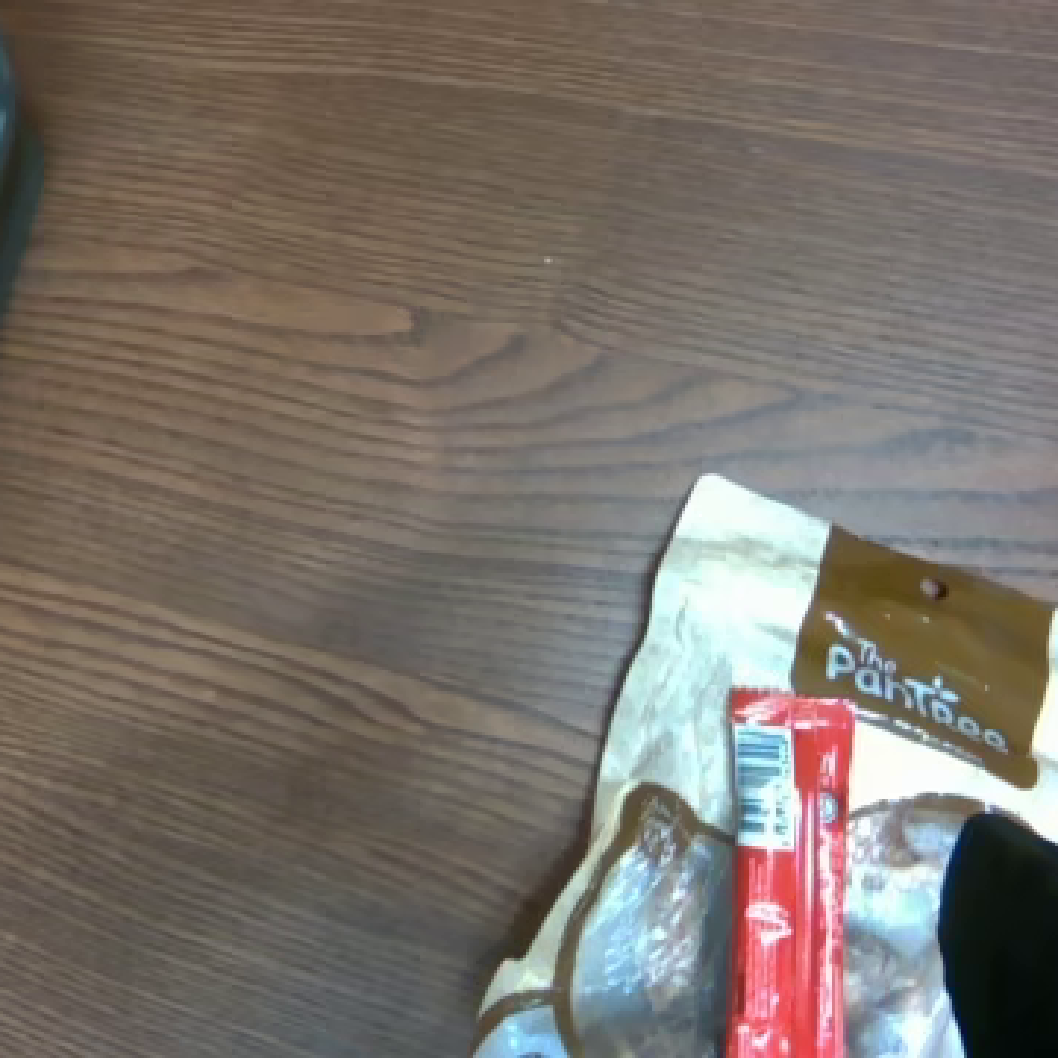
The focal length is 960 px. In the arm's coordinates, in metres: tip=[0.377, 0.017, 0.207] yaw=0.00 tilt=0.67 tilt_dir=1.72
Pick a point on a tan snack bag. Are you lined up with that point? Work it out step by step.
Tan snack bag: at (1024, 715)
Spot straight below the gripper: (502, 778)
Offset right in the picture ≈ 0.150 m
Offset up in the picture ≈ 0.019 m
Picture right, in the arm's axes = (cos(yaw), sin(yaw)) = (cos(0.00), sin(0.00)) = (1.000, 0.000)
Picture up, in the arm's axes = (-sin(yaw), cos(yaw)) = (0.000, 1.000)
Move = offset right × picture right + offset up × picture up = 0.150 × (1.000, 0.000) + 0.019 × (0.000, 1.000) = (0.150, 0.019) m
New position = tip + move = (0.377, 0.017) + (0.150, 0.019) = (0.527, 0.036) m
Distance to move = √(0.150² + 0.019²) = 0.151 m
Lined up (within 0.02 m)? 0.151 ≥ 0.02, so no
